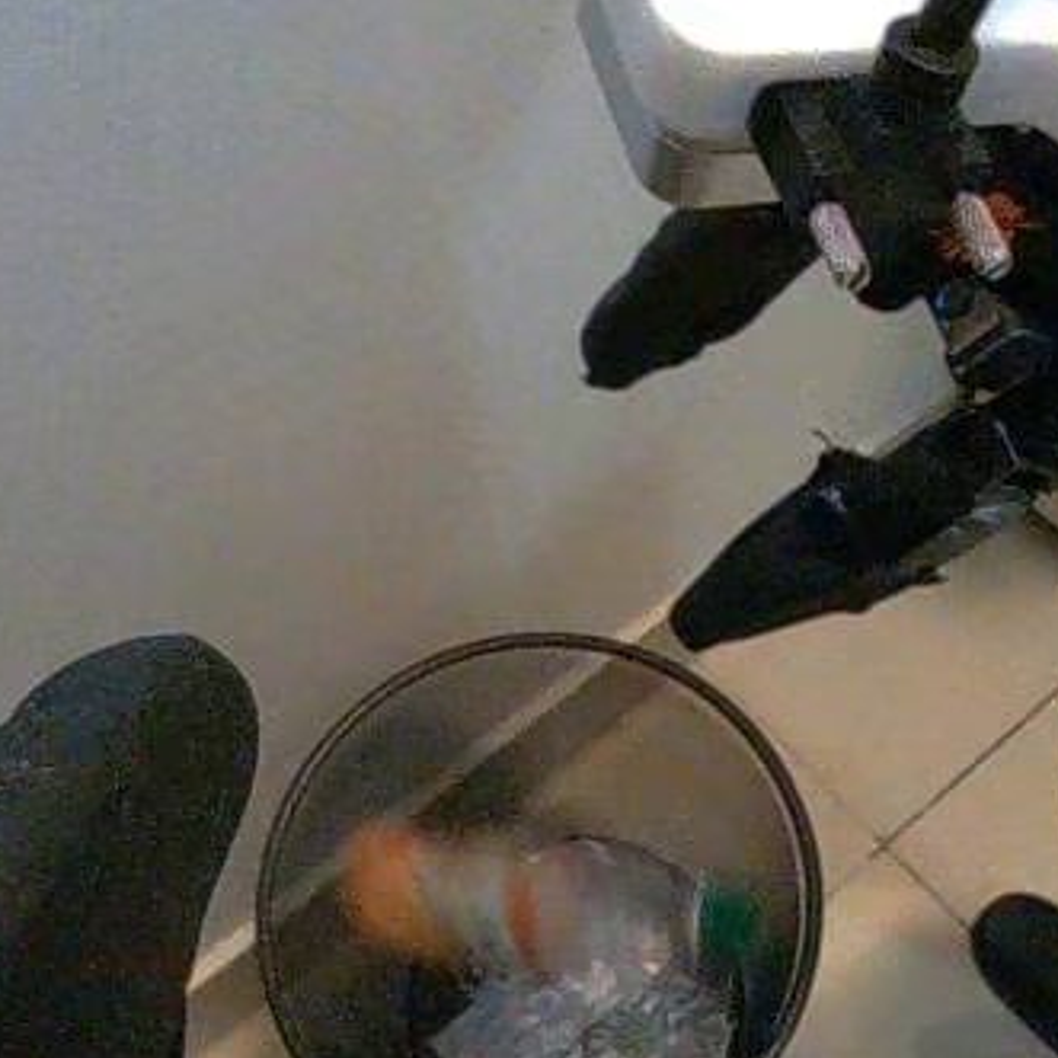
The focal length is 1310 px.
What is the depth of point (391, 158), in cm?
44.1
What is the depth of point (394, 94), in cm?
42.3
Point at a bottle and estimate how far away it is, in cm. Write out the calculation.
Position in the image: (586, 906)
Edge pixels: (543, 977), (552, 846)
Size in the image = sqrt((552 - 543)**2 + (977 - 846)**2) = 131 px
Real size ~ 7.5 cm
Distance = focal length * real size / size in the image = 1310 * 7.5 / 131 = 75.0 cm
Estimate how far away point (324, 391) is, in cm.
49.8
